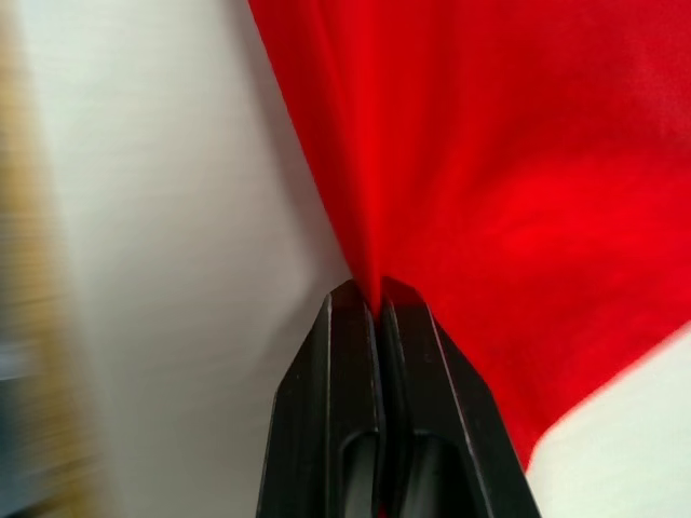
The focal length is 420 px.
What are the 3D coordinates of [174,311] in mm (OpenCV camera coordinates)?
(-37, 12, 90)

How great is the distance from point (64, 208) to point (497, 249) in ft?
0.323

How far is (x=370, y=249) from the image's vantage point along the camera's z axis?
0.297 ft

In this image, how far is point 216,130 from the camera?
9.7 centimetres

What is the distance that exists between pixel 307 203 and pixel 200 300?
0.032 metres

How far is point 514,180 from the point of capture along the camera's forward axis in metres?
0.109

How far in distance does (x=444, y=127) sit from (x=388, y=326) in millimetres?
55

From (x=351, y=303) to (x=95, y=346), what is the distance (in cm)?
5.4

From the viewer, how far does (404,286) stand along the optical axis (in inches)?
3.13

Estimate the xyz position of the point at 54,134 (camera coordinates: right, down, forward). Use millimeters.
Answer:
(-61, -26, 88)

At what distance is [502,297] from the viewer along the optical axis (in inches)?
4.18

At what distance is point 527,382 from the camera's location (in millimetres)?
106

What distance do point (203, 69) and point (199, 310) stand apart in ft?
0.183

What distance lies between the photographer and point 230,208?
0.312 ft

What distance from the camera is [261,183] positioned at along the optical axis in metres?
0.097

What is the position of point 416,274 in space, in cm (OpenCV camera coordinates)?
(1.6, 0.4, 10.0)

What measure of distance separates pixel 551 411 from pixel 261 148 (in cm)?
9.7

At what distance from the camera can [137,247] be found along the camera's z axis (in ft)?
0.299
